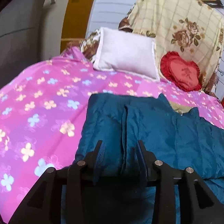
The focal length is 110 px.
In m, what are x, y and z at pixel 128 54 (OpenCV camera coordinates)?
(0.090, -0.335, 0.552)

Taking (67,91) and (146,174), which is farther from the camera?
(67,91)

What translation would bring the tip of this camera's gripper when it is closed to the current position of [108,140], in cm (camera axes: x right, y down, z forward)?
(-1.5, 0.4, 2.9)

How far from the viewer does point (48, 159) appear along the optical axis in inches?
6.21

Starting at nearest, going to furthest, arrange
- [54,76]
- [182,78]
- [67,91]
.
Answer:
[67,91] < [54,76] < [182,78]

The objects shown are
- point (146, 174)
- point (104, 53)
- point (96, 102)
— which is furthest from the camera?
point (104, 53)

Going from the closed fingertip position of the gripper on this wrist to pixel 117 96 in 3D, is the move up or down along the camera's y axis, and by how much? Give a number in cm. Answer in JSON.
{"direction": "up", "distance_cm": 7.8}

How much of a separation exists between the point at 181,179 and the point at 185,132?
0.448 ft

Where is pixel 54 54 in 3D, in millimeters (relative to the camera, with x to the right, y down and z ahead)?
(-771, -744, 1091)

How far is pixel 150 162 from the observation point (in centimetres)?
7.7

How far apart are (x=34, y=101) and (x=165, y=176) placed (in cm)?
36.5

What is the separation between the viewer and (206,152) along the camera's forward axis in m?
0.13

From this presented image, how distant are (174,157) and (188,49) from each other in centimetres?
98.4

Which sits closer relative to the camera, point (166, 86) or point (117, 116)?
point (117, 116)

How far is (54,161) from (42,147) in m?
0.04

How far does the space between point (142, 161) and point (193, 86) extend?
0.94 m

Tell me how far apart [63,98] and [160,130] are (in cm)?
28.0

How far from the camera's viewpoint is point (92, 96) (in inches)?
9.73

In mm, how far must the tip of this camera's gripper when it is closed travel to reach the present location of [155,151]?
56

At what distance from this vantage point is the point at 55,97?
0.984ft

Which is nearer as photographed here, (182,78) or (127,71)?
(127,71)

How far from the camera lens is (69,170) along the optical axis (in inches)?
2.57

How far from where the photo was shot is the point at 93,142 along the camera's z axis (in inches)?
5.96

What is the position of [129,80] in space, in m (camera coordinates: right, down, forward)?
(0.083, -0.154, 0.493)

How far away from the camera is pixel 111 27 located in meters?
0.78

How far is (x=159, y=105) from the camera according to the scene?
0.29m

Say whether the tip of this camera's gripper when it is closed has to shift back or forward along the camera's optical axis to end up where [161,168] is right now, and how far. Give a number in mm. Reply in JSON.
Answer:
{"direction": "back", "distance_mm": 63}
